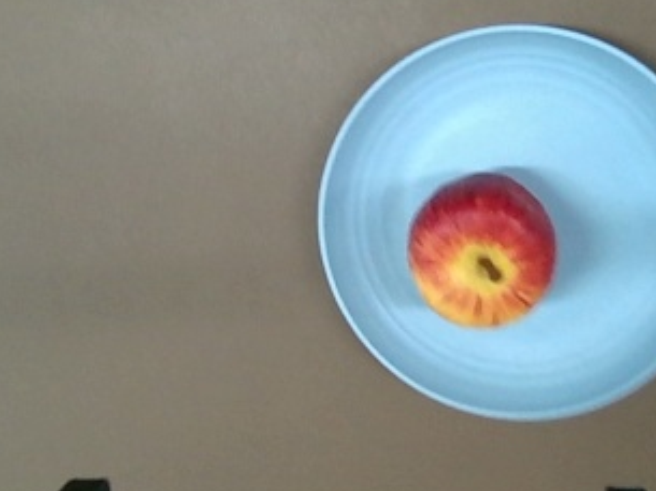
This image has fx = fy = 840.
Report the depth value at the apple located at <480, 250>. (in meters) 0.37 m.
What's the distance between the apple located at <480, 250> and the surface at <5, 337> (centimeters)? 32 cm.
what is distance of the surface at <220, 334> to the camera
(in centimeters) 50 cm.
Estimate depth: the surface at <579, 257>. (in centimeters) 42 cm.
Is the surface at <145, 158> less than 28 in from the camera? Yes.
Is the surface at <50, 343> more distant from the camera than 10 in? Yes.
